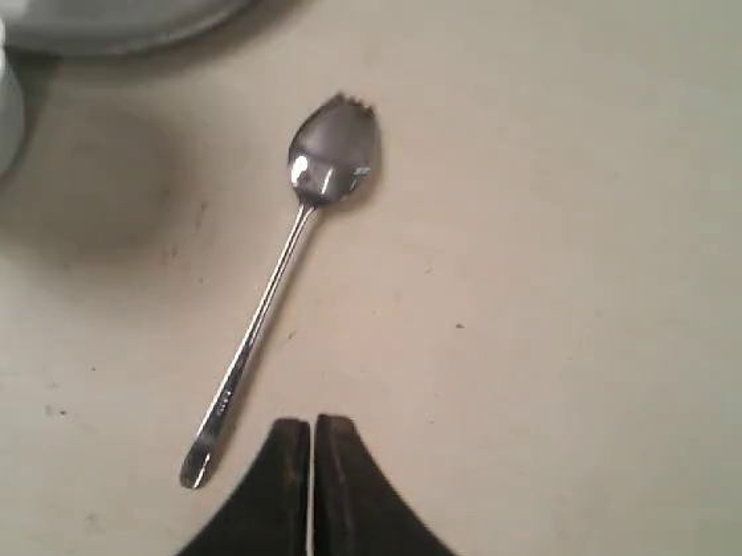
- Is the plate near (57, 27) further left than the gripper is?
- yes
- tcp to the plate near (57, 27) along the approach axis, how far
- The plate near (57, 27): 25.5 centimetres.
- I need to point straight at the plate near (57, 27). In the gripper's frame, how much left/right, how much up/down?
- You'd move 12.6 centimetres left and 7.9 centimetres up.
